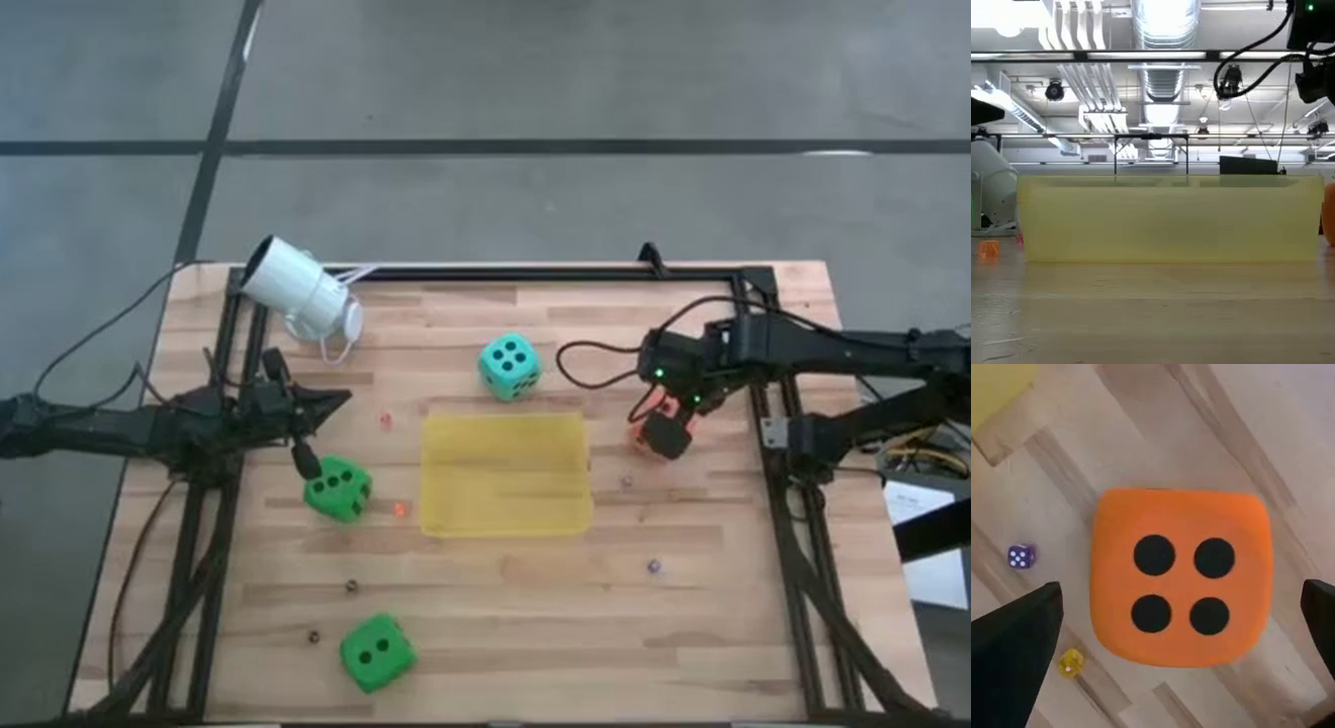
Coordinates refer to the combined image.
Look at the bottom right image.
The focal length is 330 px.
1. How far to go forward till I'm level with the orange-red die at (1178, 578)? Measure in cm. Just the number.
2.9
